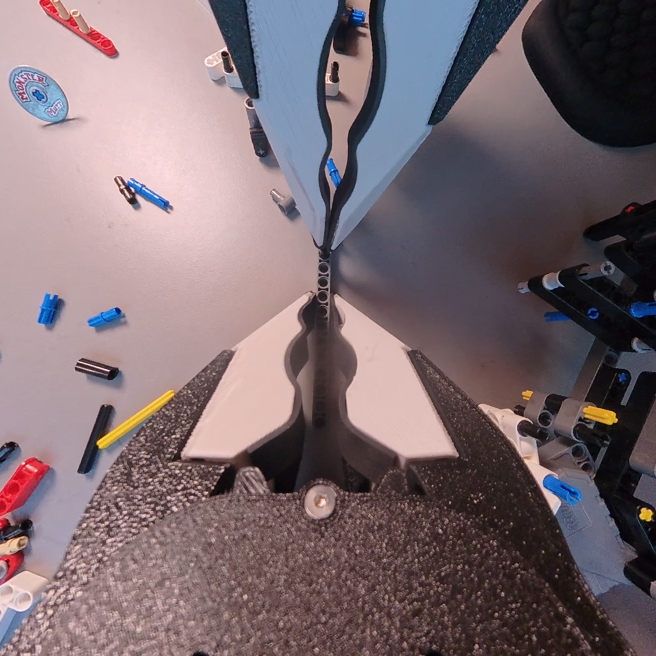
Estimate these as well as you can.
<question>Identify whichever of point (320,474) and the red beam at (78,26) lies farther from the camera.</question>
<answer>The red beam at (78,26), it's more distant.</answer>
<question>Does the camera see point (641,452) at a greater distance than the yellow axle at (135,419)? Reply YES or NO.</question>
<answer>NO</answer>
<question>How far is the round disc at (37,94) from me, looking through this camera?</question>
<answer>It's roughly 0.152 metres from the lens.</answer>
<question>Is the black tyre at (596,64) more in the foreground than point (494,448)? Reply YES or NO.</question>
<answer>NO</answer>
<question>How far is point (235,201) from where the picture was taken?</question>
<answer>Estimated at 0.161 metres.</answer>
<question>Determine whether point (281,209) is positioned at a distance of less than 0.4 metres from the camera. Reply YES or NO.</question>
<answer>YES</answer>
